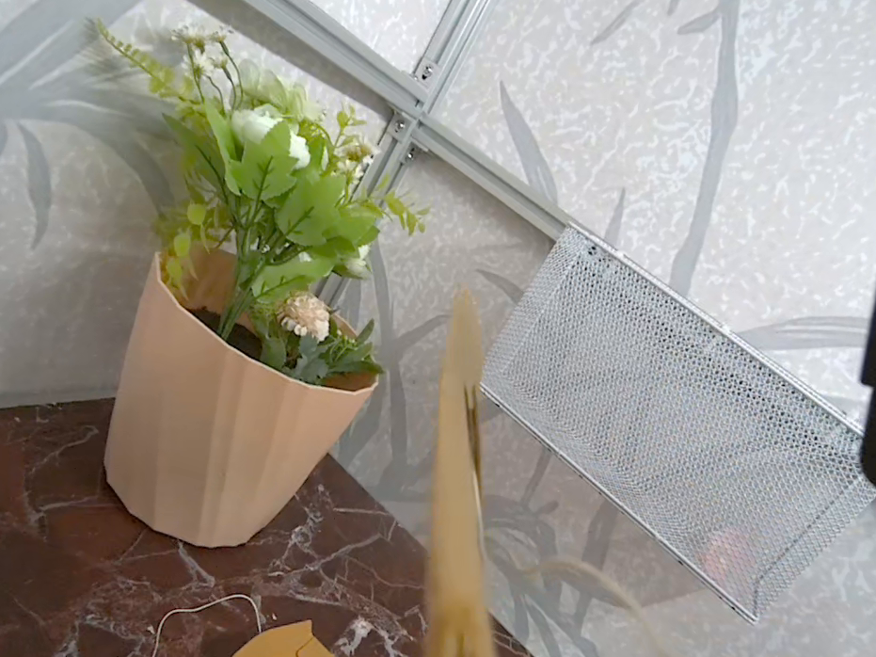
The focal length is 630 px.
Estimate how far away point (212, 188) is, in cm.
50.5
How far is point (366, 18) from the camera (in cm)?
65.1
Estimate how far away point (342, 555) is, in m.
0.652
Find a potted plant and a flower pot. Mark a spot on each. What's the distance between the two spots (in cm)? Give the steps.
Potted plant: pixel (248, 376), depth: about 45.1 cm
Flower pot: pixel (223, 431), depth: about 47.2 cm
Gap across the image: about 4.5 cm
Depth gap = 47.2 - 45.1 = 2.1 cm
Distance = sqrt(gap across the image^2 + depth gap^2) = sqrt(4.5^2 + 2.1^2) = 5.0 cm
